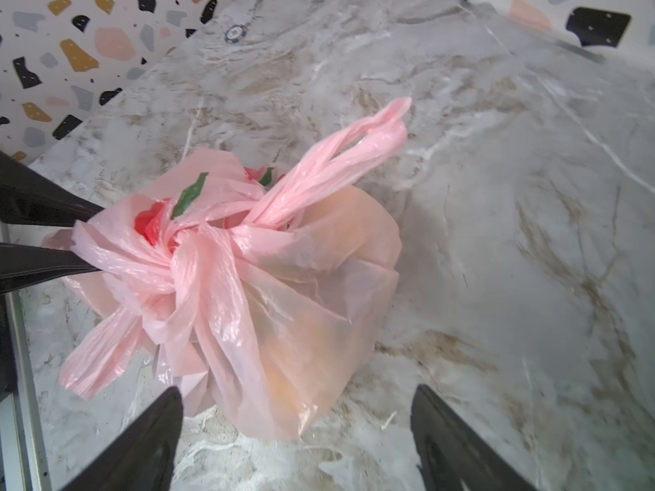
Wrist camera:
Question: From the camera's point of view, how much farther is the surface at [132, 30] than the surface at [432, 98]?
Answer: 119 millimetres

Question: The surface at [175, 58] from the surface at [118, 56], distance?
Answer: 123 millimetres

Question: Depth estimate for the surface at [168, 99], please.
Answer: 422 millimetres

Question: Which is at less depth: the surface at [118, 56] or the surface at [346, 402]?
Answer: the surface at [346, 402]

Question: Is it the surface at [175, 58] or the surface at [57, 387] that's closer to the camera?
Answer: the surface at [57, 387]

